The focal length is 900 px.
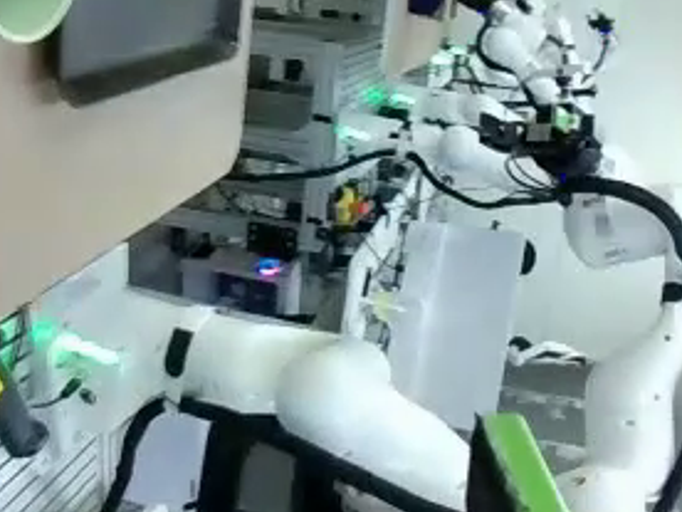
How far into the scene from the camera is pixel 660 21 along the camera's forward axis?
182.60 inches

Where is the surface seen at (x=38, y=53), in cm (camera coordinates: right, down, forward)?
(-23.1, -15.2, 64.4)

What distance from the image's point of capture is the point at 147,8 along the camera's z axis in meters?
0.800

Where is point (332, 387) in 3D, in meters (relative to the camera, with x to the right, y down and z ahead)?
(-0.008, 0.137, 0.931)

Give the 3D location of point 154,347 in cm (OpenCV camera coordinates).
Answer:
(-21.6, 10.9, 102.8)

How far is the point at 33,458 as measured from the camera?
103.5 cm

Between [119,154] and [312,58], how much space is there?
1667mm

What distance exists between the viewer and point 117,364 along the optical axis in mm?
1022

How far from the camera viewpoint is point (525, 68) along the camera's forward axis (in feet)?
3.630

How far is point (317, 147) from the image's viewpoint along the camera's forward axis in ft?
8.120

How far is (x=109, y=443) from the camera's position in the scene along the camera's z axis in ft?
4.208

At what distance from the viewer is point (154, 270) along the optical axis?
125.24 inches

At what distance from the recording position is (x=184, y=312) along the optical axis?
1.061m

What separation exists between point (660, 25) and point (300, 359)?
4.317 metres

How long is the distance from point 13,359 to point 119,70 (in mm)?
386

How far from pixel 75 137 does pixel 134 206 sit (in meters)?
0.153
